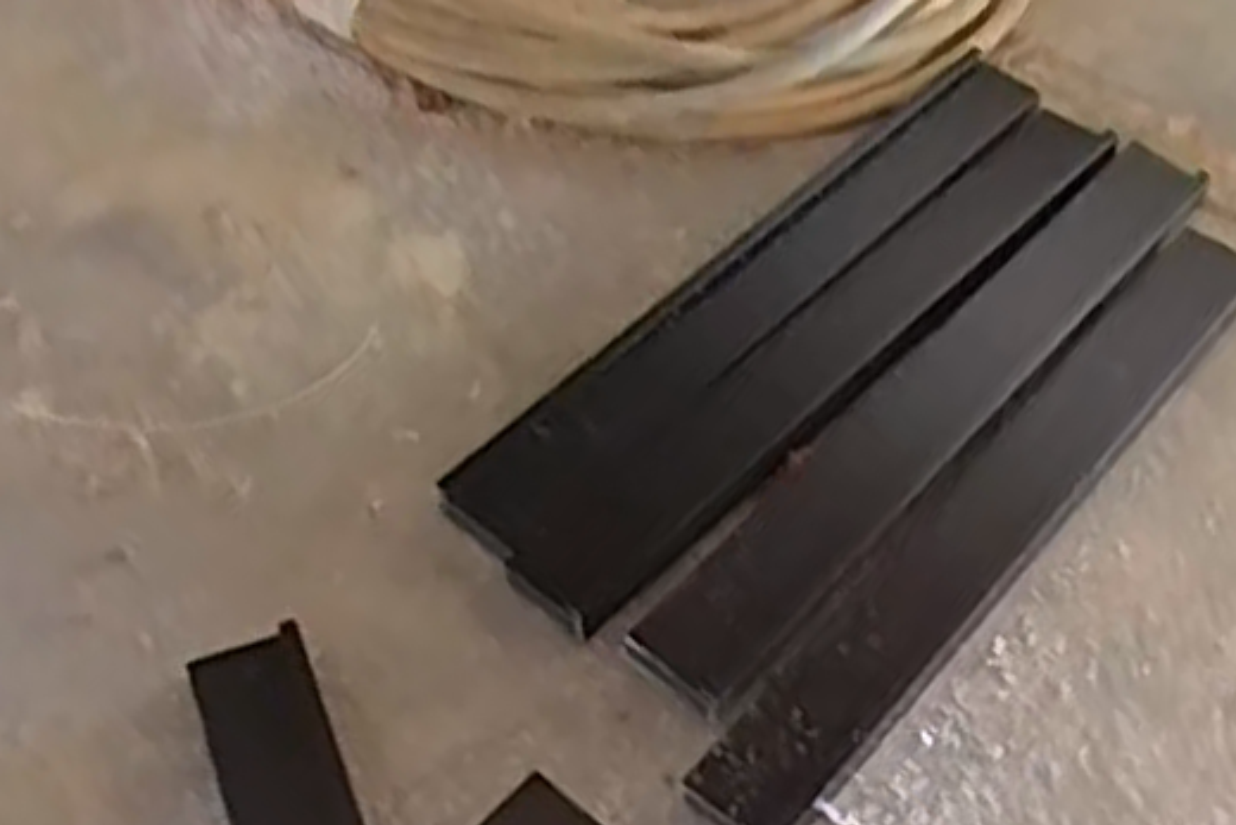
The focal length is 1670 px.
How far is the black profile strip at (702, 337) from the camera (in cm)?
78.1
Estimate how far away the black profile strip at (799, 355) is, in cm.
75.0
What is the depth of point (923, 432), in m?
0.731
